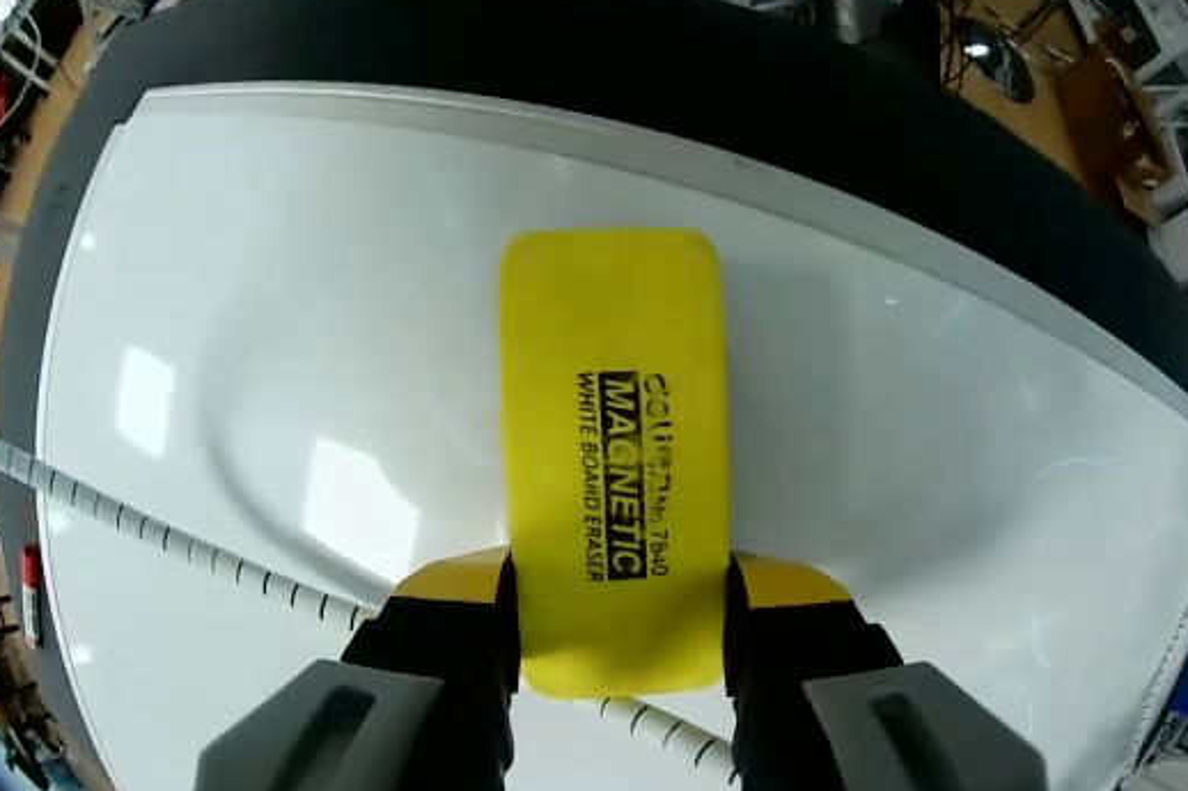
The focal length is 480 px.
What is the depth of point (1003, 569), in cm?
12.5
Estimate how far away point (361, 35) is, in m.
0.146
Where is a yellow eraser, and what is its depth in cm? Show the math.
Pixel: (613, 312)
Endpoints: (507, 466), (725, 457)
Size in the image = √((725 − 507)² + (466 − 457)²) = 218 px
Actual size ≈ 4.3 cm
Depth = focal length × actual size / size in the image = 480 × 4.3 / 218 = 9.5 cm
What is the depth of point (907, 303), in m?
0.135
